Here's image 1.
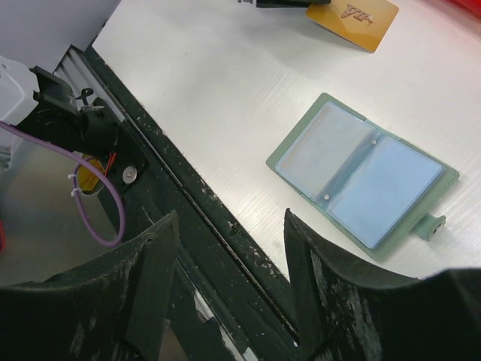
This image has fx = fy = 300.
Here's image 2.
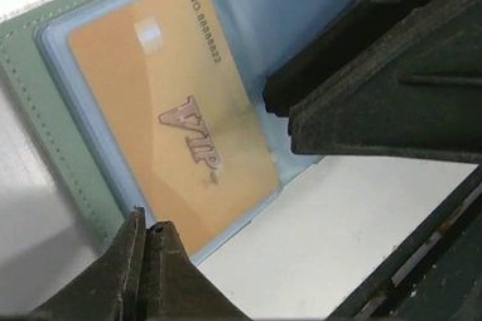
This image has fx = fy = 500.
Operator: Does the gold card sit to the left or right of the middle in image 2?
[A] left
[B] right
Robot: A
